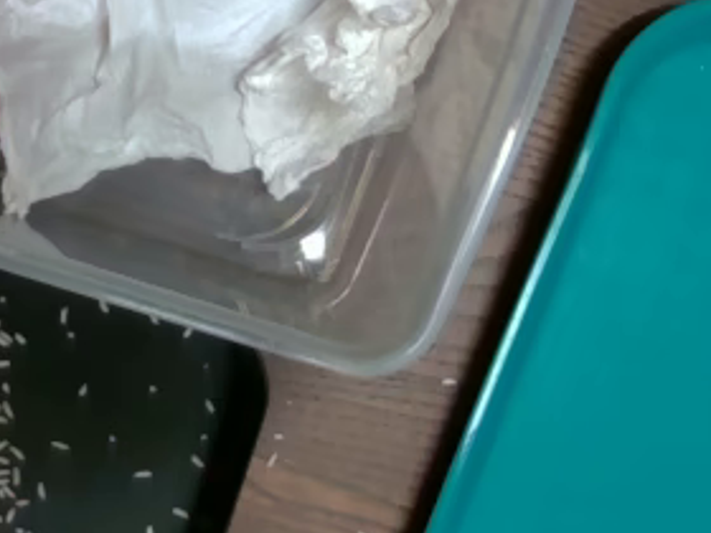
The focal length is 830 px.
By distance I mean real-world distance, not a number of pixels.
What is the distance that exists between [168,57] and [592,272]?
173 millimetres

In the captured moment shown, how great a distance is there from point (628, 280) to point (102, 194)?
196 mm

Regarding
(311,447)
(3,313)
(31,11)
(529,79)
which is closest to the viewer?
(529,79)

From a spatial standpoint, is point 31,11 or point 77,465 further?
point 77,465

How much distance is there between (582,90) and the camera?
0.321 metres

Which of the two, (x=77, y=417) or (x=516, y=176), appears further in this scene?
(x=516, y=176)

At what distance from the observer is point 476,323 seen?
32.0cm

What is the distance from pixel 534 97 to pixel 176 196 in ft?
0.448

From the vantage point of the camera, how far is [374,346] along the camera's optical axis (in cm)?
21.6

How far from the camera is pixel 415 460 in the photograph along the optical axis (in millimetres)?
319

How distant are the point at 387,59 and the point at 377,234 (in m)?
0.066

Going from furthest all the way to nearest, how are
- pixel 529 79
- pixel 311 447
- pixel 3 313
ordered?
pixel 311 447 > pixel 3 313 > pixel 529 79

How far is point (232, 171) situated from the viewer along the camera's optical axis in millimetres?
283

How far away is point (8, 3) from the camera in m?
0.255

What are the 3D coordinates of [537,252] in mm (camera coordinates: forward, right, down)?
(311, 63, -5)

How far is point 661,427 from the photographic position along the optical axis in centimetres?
33.1

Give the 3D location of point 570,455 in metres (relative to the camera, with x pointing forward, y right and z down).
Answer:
(0.326, 0.079, 0.072)

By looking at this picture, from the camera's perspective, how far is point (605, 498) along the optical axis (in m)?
0.330

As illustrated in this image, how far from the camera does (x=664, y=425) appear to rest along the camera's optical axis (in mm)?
331

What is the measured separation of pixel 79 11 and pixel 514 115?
148mm

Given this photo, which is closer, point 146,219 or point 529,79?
point 529,79

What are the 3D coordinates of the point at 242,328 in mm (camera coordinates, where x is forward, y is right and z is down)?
(204, -29, 16)

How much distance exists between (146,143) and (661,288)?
0.644ft
